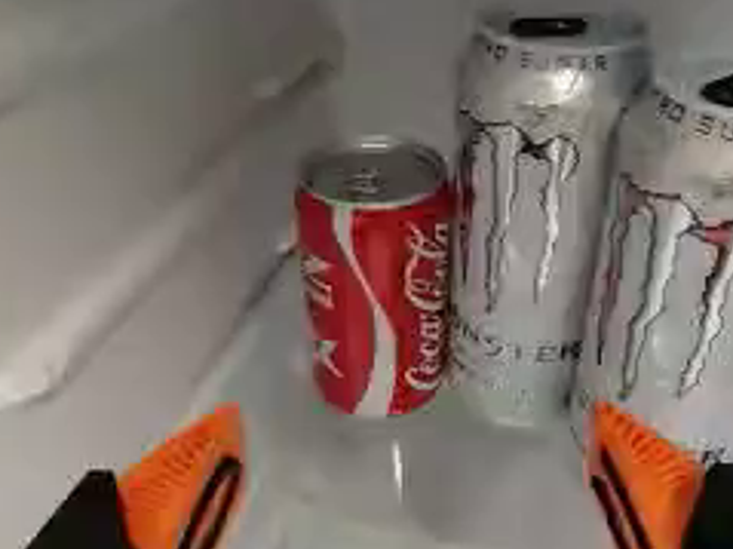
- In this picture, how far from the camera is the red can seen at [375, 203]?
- About 24.6 centimeters
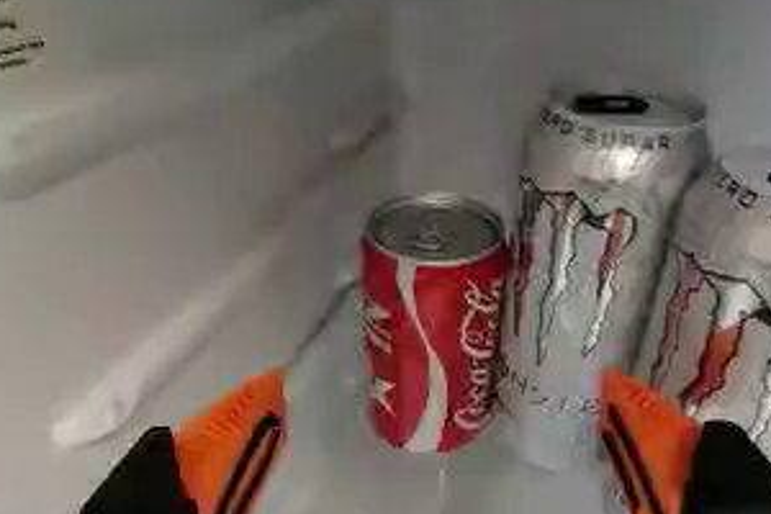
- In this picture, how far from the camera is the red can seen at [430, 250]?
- About 22.2 centimeters
